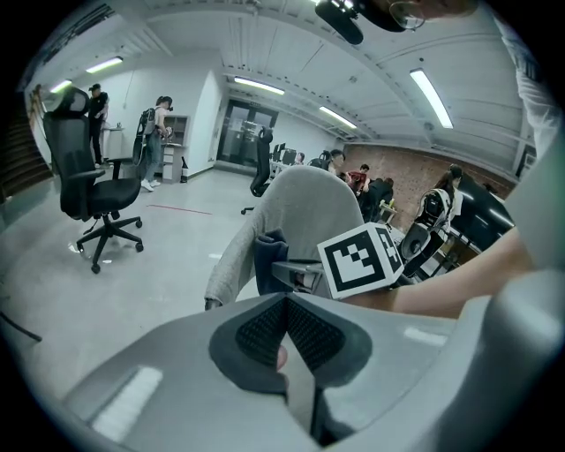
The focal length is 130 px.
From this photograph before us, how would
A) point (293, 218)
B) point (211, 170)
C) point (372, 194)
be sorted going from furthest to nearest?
point (211, 170)
point (372, 194)
point (293, 218)

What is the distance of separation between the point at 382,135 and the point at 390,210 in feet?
8.506

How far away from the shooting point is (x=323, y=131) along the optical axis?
406.2 centimetres

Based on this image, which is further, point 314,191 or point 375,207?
point 375,207

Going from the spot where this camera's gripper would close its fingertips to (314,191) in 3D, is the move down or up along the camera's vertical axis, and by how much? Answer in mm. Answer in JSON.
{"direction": "up", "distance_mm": 150}

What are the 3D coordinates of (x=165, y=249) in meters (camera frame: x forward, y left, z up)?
(0.851, 0.942, -0.170)

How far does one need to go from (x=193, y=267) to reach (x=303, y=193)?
36.61 inches

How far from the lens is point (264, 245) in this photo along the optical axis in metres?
0.232

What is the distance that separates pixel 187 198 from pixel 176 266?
132.9 cm

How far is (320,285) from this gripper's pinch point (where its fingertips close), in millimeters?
49

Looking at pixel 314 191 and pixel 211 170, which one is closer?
pixel 314 191

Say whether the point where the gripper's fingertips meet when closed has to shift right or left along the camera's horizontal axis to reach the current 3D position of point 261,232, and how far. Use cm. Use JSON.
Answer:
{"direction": "left", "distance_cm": 5.2}

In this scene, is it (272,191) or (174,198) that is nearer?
(272,191)

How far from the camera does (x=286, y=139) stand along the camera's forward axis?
4064 mm

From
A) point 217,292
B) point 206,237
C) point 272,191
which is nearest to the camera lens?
point 217,292

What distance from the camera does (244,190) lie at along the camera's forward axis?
9.013ft

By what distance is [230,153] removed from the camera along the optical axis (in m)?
3.970

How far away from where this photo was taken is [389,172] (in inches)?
117.55

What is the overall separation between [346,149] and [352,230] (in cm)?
592.6

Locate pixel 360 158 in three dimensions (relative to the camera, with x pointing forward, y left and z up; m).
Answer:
(3.951, -2.656, 2.418)

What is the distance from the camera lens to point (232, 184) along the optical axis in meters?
2.912

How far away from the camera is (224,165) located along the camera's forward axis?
410.2cm

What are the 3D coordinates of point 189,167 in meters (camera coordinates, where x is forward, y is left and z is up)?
(2.280, 1.952, 1.258)

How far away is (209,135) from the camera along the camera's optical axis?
2.910 m

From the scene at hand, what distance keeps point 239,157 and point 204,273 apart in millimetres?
4371

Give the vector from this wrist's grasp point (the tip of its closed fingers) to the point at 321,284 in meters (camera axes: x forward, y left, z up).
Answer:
(0.032, -0.035, -0.011)

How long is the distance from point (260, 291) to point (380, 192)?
285.6 centimetres
